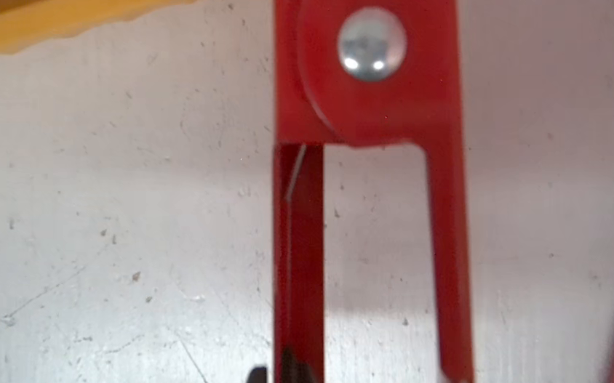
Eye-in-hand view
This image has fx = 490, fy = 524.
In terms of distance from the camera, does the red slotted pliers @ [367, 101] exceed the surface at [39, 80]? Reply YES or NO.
NO
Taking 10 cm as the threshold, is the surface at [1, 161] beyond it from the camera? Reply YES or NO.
YES
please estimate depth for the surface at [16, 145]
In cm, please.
19.2 cm
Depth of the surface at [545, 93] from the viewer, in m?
0.179 m
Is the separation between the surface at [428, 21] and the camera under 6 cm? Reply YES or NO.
NO
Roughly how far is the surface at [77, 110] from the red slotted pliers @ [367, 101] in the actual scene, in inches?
5.8 in
